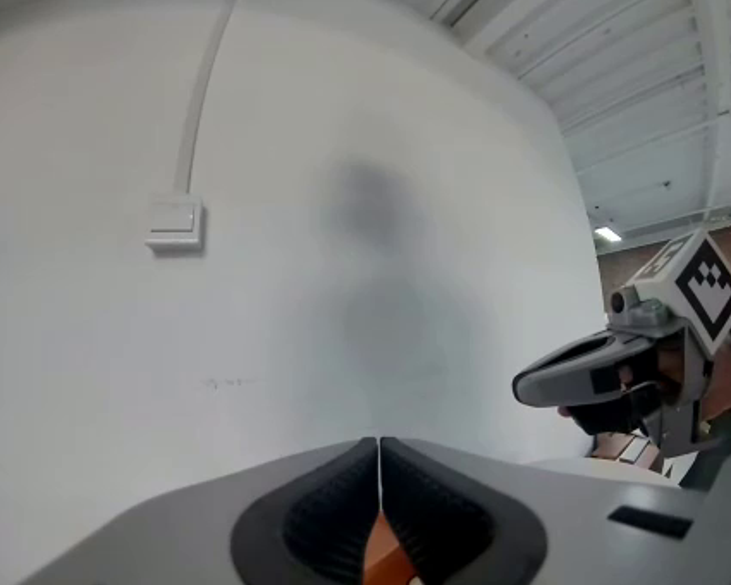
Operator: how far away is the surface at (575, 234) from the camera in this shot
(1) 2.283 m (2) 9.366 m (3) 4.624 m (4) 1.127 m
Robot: 4
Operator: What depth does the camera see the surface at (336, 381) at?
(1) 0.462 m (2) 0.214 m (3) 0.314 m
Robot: 1
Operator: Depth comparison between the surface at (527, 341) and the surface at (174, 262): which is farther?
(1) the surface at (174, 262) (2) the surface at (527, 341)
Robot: 2
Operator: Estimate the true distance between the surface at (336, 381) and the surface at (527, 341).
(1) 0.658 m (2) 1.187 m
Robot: 1
